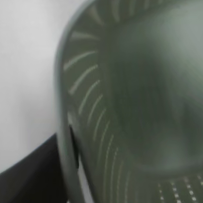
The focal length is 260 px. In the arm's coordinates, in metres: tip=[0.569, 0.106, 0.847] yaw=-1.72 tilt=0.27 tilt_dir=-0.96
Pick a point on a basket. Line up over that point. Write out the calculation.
Basket: at (190, 62)
Where the gripper would land: (120, 100)
Offset right in the picture ≈ 0.054 m
Offset up in the picture ≈ 0.026 m
Picture right, in the arm's axes = (cos(yaw), sin(yaw)) = (cos(-1.72), sin(-1.72)) = (-0.149, -0.989)
Picture up, in the arm's axes = (-sin(yaw), cos(yaw)) = (0.989, -0.149)
Move = offset right × picture right + offset up × picture up = 0.054 × (-0.149, -0.989) + 0.026 × (0.989, -0.149) = (0.018, -0.057) m
Goal = tip + move = (0.569, 0.106) + (0.018, -0.057) = (0.587, 0.049) m
Distance to move = √(0.018² + (-0.057)²) = 0.060 m
Lined up before moving (within 0.02 m)? 0.060 ≥ 0.02, so no
